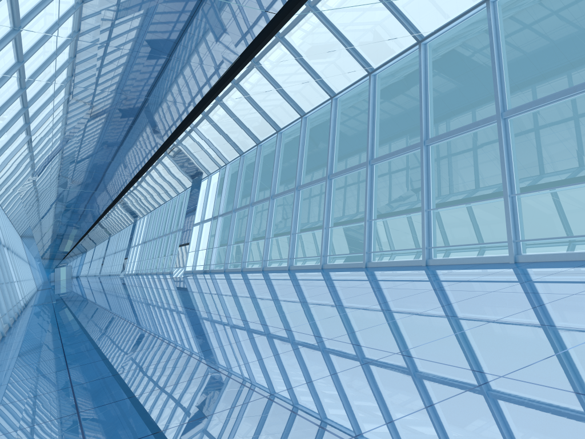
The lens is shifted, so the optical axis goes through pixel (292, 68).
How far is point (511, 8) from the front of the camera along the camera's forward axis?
56518 mm

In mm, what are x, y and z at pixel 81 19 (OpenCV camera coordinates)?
(-2771, -644, 6366)

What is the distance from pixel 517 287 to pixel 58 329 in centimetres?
782

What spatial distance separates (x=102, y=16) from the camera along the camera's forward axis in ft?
20.6

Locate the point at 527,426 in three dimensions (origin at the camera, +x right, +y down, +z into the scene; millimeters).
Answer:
(983, 1493, 2022)

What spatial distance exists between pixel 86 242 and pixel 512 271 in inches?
2184

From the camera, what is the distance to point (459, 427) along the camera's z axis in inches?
83.2

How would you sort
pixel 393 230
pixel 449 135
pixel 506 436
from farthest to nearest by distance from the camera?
1. pixel 393 230
2. pixel 449 135
3. pixel 506 436

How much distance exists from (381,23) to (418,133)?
41190 mm

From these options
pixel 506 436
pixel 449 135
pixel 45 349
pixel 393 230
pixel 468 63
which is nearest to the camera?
pixel 506 436

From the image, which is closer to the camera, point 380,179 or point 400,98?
point 380,179

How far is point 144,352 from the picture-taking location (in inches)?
201

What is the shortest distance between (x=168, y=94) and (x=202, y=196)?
1425 cm

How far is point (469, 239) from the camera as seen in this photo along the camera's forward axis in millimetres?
44945

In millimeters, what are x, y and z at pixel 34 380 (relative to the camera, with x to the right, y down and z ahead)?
(-2472, 2986, 4636)

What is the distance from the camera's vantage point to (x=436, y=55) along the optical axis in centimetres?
5273

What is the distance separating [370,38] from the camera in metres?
8.85

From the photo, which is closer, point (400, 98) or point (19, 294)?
point (19, 294)

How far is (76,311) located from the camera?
1204 cm

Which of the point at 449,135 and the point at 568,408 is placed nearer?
the point at 568,408

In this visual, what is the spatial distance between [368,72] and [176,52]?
6.24 m

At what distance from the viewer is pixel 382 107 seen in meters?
46.8

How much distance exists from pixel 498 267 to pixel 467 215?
4270 cm
